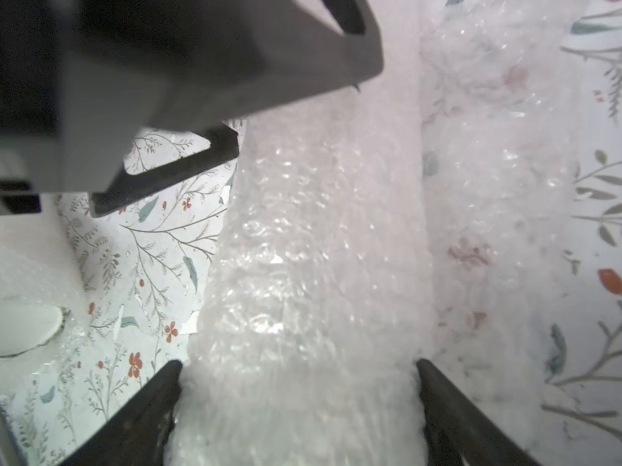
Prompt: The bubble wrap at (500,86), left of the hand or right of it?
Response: Looks like right.

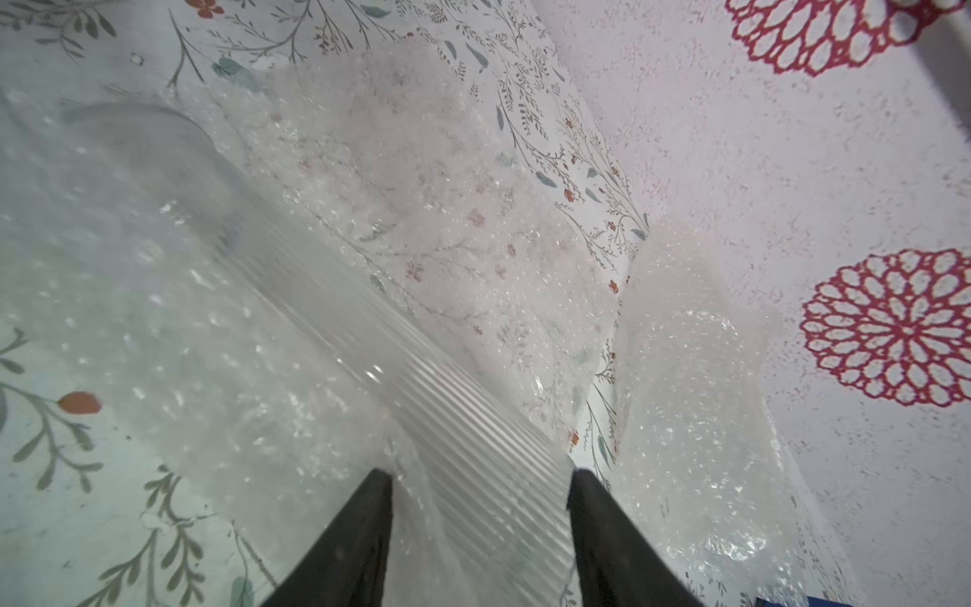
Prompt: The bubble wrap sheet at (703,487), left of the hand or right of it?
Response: Looks like right.

